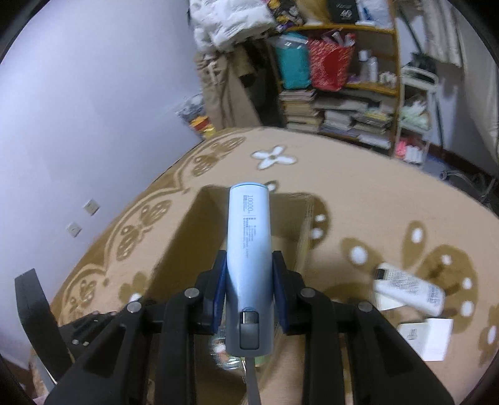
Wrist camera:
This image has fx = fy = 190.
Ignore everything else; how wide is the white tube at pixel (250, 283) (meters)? About 0.025m across.
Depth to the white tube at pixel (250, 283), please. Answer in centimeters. The depth is 9.6cm.
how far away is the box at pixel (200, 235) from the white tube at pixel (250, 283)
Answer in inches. Straight line: 6.8in.
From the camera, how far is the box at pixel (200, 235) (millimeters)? I'd say 255mm.
